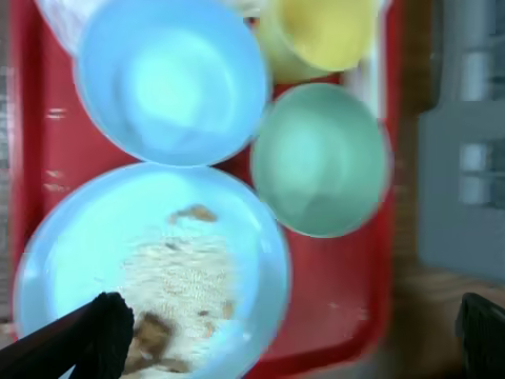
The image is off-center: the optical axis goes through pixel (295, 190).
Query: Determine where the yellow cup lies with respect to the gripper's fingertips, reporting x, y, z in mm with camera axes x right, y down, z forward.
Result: (17, -169, 196)
